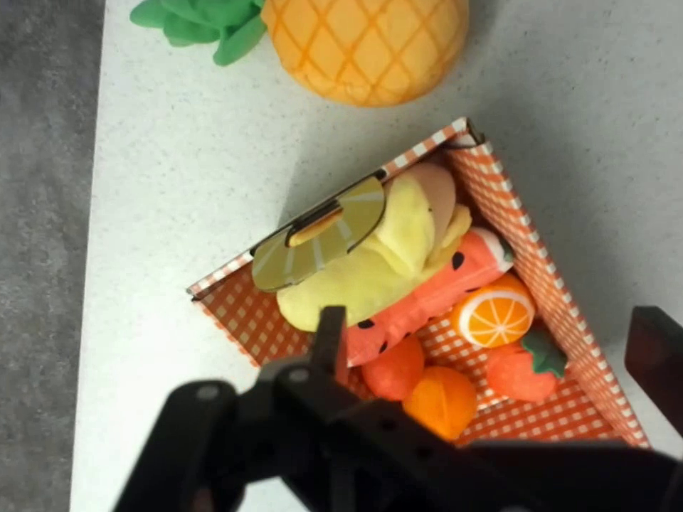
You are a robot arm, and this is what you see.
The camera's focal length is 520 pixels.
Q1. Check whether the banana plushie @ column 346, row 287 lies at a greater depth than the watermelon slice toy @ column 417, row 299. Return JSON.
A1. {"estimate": false}

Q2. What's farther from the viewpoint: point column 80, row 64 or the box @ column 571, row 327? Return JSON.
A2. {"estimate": "point column 80, row 64"}

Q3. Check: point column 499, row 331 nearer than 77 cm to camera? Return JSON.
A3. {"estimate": true}

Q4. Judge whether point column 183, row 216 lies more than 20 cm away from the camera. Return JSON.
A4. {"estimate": true}

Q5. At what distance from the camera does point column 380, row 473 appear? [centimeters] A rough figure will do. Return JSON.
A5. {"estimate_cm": 8}

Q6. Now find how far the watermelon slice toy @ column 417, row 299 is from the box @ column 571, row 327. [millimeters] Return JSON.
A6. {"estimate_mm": 93}

